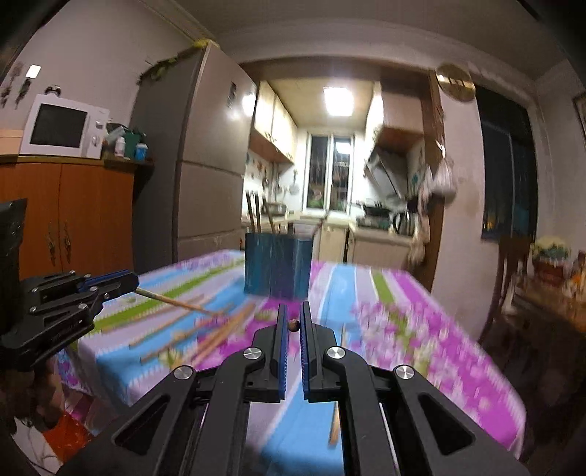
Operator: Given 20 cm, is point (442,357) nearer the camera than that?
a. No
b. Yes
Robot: a. No
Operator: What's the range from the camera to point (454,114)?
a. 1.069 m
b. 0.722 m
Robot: a. 1.069 m
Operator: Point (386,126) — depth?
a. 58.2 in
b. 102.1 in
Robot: a. 58.2 in
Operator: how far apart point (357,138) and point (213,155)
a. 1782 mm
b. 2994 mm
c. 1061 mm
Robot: b. 2994 mm
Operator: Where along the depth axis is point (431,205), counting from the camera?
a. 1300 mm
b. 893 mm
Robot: a. 1300 mm
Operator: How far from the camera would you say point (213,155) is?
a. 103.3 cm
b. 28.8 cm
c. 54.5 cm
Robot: a. 103.3 cm
